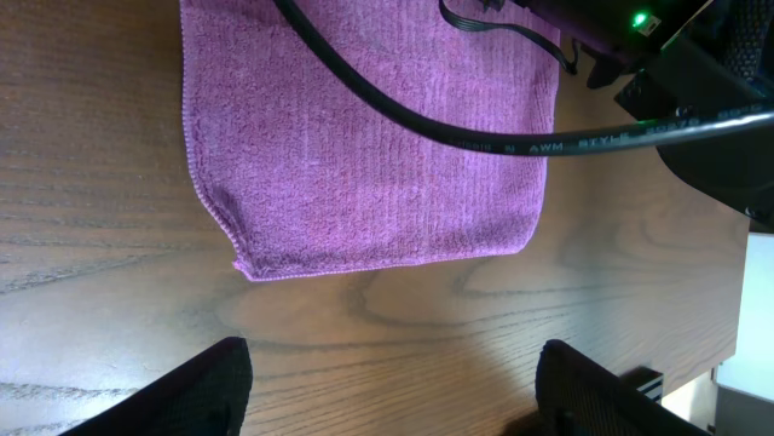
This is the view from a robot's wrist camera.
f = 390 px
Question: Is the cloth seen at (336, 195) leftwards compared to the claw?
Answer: yep

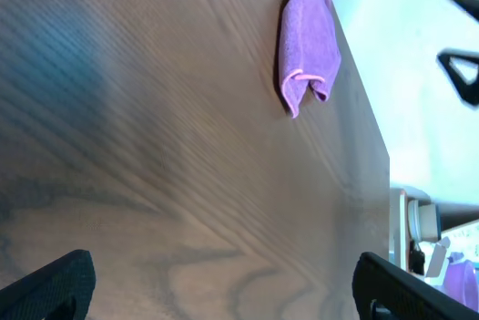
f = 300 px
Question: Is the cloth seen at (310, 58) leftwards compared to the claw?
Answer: nope

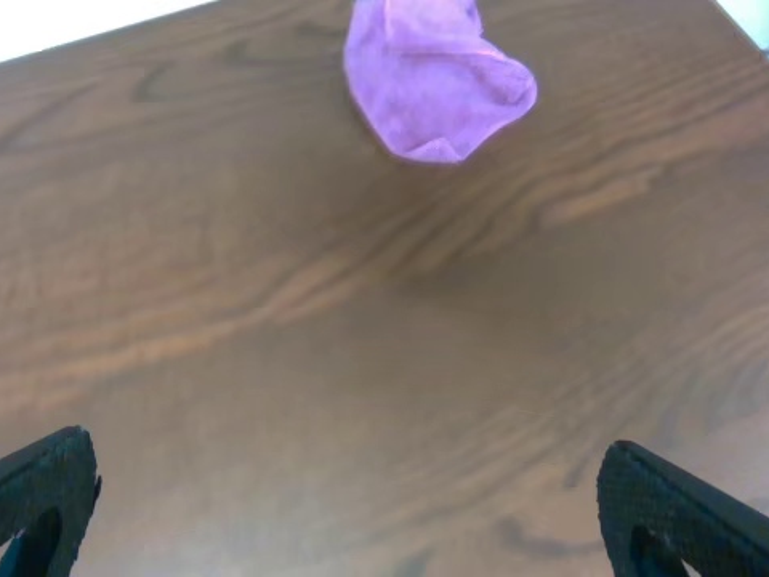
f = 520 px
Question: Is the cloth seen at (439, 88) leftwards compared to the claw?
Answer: nope

